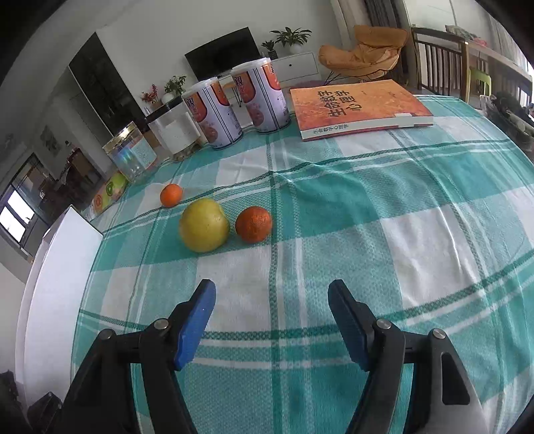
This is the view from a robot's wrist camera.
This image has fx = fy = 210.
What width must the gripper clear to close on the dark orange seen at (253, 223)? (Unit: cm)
3.3 cm, roughly.

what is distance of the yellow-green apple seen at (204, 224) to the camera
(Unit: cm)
Looks like 17.0 cm.

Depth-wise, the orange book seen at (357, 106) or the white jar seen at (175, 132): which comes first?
The orange book is closer.

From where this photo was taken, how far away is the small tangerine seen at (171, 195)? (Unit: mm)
260 mm.

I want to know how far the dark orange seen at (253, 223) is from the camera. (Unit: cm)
Maybe 17.1 cm.

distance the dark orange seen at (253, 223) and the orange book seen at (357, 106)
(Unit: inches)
8.9 in

